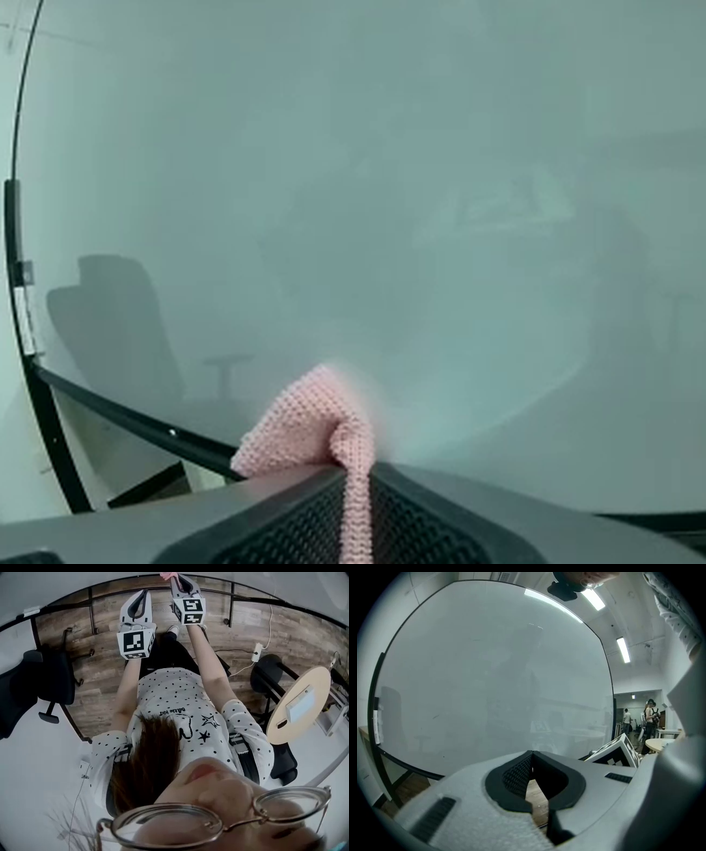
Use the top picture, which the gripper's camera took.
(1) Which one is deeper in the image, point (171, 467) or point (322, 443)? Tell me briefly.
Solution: Comparing how far point (322, 443) and point (171, 467) are from the camera, the farther is point (171, 467).
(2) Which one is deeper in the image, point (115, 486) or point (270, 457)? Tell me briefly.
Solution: Comparing how far point (270, 457) and point (115, 486) are from the camera, the farther is point (115, 486).
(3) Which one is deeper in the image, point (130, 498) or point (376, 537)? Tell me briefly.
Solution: Comparing how far point (376, 537) and point (130, 498) are from the camera, the farther is point (130, 498).
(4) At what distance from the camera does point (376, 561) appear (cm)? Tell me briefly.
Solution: In camera coordinates, point (376, 561) has a depth of 8.6 cm.
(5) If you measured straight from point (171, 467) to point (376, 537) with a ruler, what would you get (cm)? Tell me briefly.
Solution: The distance of point (171, 467) from point (376, 537) is about 173.4 cm.
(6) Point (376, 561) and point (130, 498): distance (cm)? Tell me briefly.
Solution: Point (130, 498) lies at a distance from point (376, 561) of about 166.0 cm.
